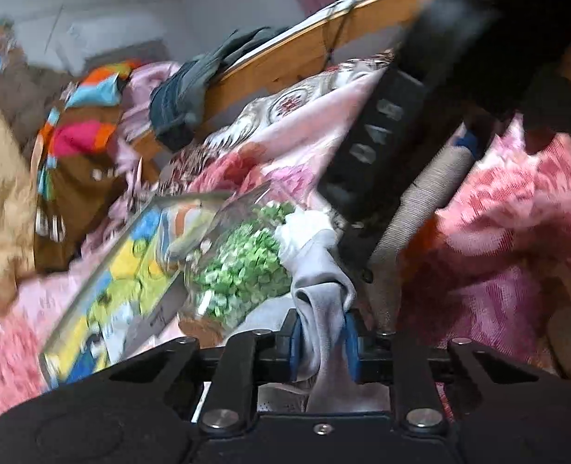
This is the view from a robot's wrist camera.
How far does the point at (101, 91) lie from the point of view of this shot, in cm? about 71.2 cm
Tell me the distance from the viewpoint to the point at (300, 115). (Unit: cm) about 44.3 cm
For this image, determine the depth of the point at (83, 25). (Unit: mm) about 1400 mm
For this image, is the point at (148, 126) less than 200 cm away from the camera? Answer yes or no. yes
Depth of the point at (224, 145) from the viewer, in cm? about 54.9 cm
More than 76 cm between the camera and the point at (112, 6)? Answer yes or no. yes
